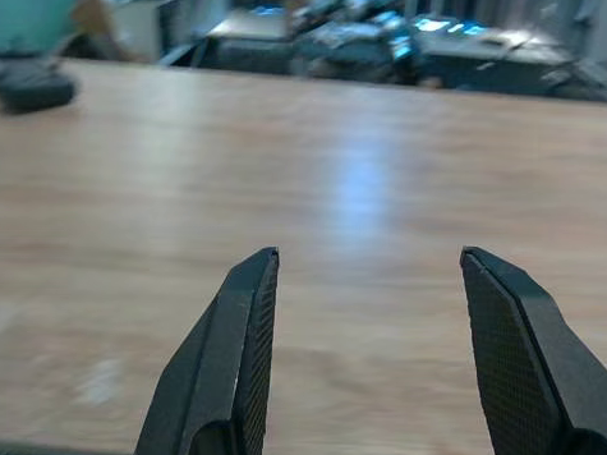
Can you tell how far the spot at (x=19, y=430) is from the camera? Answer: I'd estimate 0.263 m.
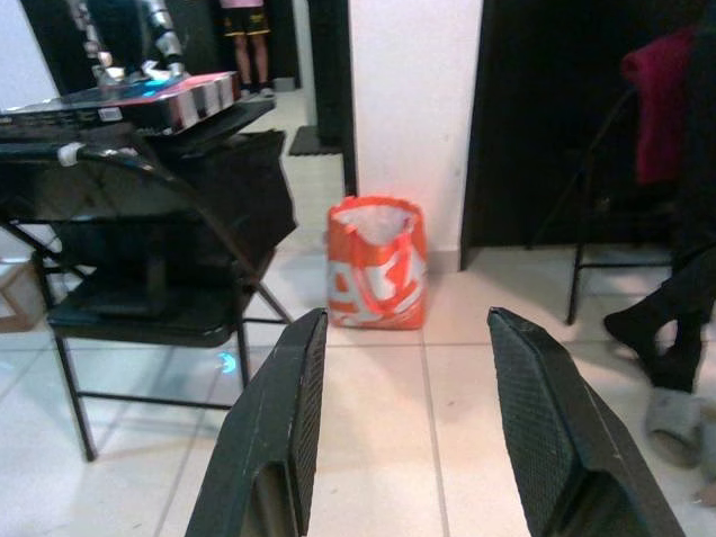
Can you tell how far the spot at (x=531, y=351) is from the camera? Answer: I'd estimate 0.083 m.
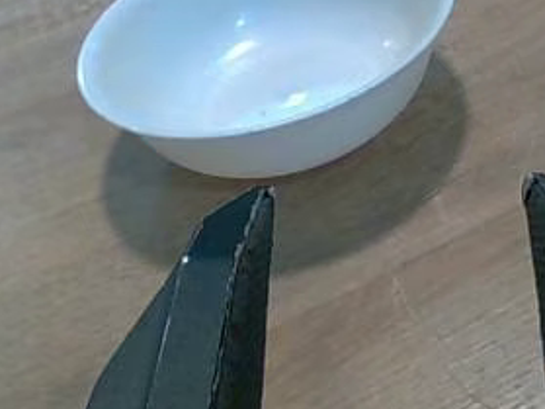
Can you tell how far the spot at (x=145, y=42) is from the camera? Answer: I'd estimate 0.347 m.
